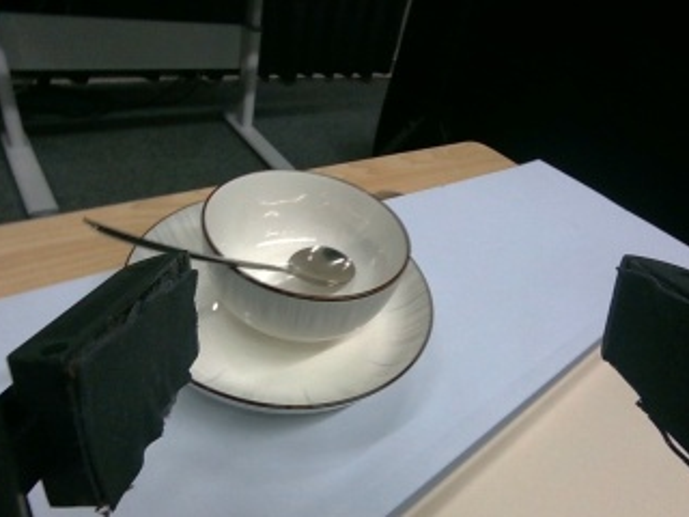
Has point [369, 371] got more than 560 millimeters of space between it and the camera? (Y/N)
N.
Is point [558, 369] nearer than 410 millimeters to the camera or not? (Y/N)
Y.
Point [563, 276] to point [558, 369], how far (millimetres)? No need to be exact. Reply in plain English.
My estimate is 118 millimeters.
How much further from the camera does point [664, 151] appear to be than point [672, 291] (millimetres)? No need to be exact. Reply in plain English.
By about 886 millimeters.
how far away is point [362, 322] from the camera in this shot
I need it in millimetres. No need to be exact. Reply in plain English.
Estimated at 247 millimeters.
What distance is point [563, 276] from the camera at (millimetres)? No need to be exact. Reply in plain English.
Point [563, 276] sits about 405 millimeters away.
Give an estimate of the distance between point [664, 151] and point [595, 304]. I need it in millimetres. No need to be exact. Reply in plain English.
Roughly 790 millimeters in a straight line.
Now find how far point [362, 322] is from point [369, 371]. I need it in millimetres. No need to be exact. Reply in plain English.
Roughly 32 millimeters.
